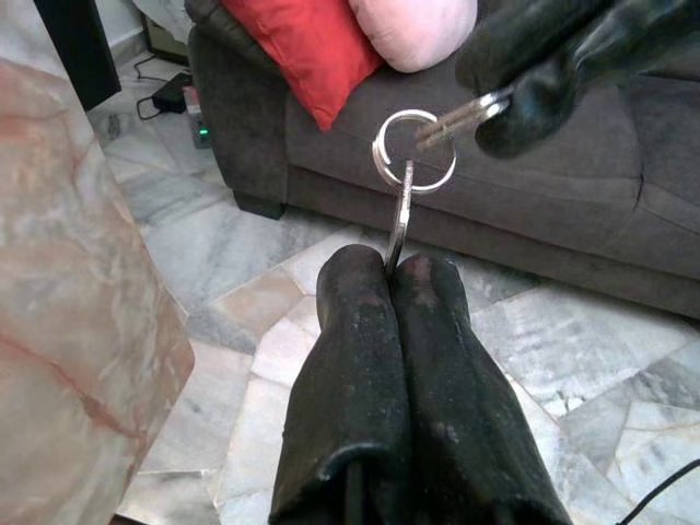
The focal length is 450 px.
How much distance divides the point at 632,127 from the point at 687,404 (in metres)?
0.57

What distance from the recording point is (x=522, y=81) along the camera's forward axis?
0.10 meters

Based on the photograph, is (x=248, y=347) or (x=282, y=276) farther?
(x=282, y=276)

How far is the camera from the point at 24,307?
0.33 meters

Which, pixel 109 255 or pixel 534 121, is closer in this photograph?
pixel 534 121

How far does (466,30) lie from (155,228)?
801 millimetres

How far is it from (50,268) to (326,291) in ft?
1.12

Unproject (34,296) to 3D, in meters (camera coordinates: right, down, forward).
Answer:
(-0.238, 0.022, 0.332)

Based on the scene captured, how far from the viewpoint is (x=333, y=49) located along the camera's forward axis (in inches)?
28.68

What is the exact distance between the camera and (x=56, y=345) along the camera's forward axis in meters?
0.36

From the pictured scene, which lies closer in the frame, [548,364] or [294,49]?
[294,49]

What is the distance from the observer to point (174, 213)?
1.07 metres

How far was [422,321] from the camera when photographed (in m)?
0.07

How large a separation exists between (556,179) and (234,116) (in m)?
0.64

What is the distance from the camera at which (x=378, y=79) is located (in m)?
0.81

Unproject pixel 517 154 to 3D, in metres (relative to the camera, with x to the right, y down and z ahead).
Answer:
(0.040, -0.027, 0.104)

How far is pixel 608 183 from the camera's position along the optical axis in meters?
0.80

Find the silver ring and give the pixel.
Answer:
(415,151)
